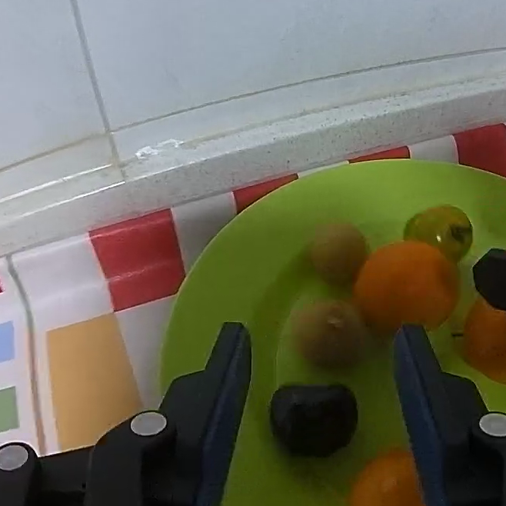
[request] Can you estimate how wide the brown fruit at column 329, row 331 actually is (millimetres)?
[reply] 28
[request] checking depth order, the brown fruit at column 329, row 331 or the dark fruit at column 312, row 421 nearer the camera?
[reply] dark fruit
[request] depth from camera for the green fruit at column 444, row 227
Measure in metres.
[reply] 0.207
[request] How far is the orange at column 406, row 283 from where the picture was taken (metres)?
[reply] 0.177
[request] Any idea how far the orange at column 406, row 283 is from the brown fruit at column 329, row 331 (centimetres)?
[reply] 3.5
